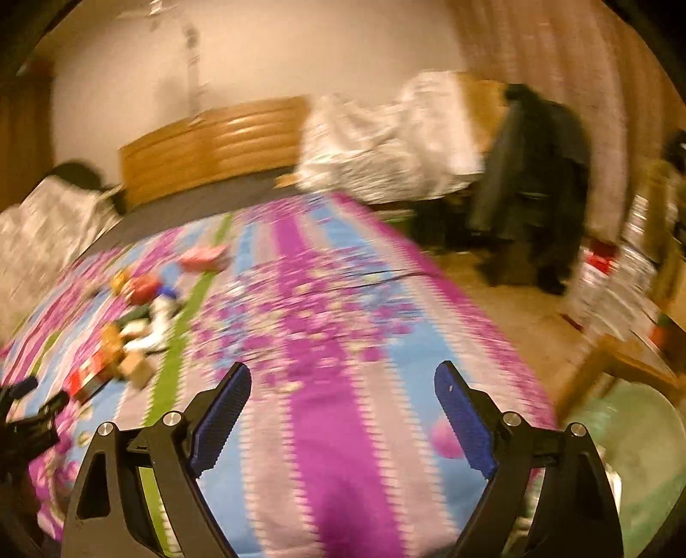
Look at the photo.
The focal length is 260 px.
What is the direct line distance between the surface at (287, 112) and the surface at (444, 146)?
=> About 1109 millimetres.
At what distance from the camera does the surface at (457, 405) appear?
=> That's 82 millimetres.
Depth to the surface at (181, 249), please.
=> About 667 millimetres from the camera.
